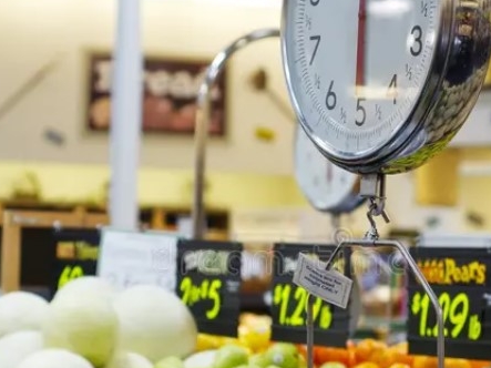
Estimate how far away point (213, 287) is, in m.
4.027
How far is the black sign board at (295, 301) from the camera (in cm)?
370.9
